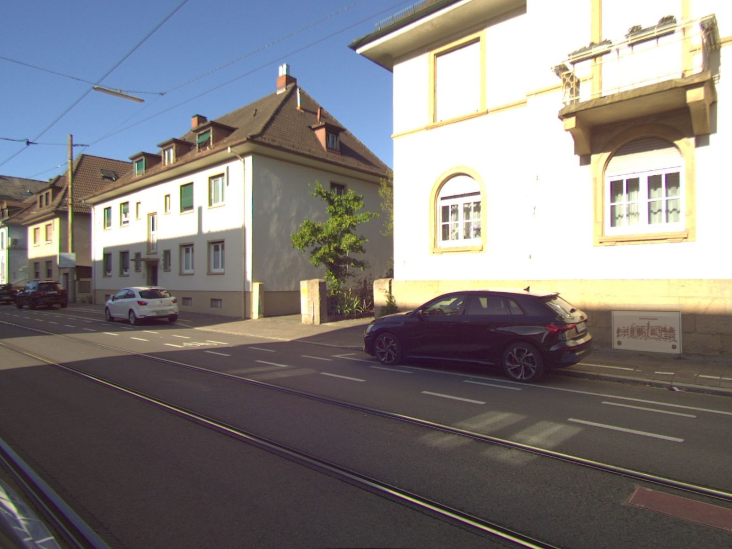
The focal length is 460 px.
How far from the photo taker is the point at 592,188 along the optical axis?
9698 mm

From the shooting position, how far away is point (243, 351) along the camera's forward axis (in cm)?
1110

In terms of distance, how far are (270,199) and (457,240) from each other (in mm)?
9462

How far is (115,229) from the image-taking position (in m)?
28.0

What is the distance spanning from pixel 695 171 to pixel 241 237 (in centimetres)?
1529

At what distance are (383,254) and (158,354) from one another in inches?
623

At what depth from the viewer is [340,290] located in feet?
56.9

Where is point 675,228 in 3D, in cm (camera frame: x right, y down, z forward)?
(603, -87, 883)

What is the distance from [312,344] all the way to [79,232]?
3287cm

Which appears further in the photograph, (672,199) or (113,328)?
(113,328)

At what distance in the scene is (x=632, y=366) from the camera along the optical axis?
828 centimetres

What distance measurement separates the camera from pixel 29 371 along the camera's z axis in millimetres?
7999

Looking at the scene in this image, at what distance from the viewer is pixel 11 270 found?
47738 mm

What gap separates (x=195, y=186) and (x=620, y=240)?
18.4 meters

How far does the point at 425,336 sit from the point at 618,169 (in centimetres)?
540

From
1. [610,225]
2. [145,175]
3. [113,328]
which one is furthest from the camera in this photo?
[145,175]

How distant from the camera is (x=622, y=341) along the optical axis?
30.6 feet

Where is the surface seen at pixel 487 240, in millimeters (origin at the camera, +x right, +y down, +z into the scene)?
(3100, -831, 11593)

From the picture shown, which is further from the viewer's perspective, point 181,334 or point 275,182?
point 275,182

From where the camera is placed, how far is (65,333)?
1518cm

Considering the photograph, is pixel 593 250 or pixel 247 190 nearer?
pixel 593 250

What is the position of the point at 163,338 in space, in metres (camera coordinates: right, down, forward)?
(-6.22, 1.91, 14.05)

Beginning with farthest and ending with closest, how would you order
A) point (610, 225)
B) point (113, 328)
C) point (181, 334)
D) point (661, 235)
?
1. point (113, 328)
2. point (181, 334)
3. point (610, 225)
4. point (661, 235)
